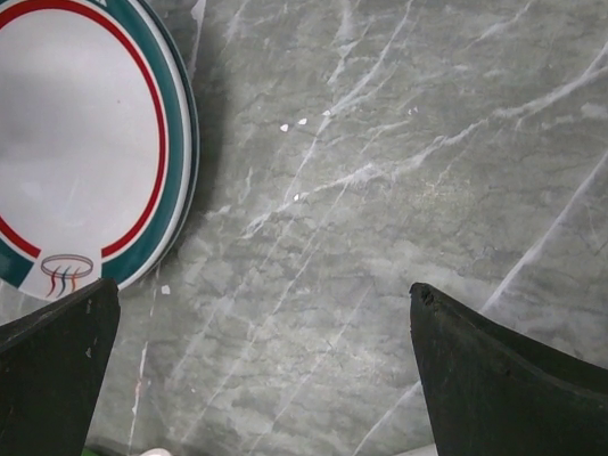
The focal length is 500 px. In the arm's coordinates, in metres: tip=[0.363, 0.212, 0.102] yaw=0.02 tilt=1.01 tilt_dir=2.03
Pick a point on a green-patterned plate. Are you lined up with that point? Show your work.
Green-patterned plate: pixel (55, 84)
Where the gripper would land if lowered straight down: (378, 273)
Error right in the image: about -0.202 m
Error up in the image: about 0.110 m
Image right, in the arm's axes = (cos(yaw), sin(yaw)) = (cos(0.02), sin(0.02)) = (1.000, 0.020)
Image up, in the arm's axes = (-sin(yaw), cos(yaw)) = (-0.020, 1.000)
Move = error right * image right + error up * image up = -0.202 * (1.000, 0.020) + 0.110 * (-0.020, 1.000) = (-0.204, 0.106) m
New position = tip + move = (0.363, 0.212) + (-0.204, 0.106) = (0.159, 0.318) m
Distance to move = sqrt((-0.204)^2 + 0.106^2) = 0.230 m
Lined up (within 0.02 m)? 0.230 >= 0.02, so no
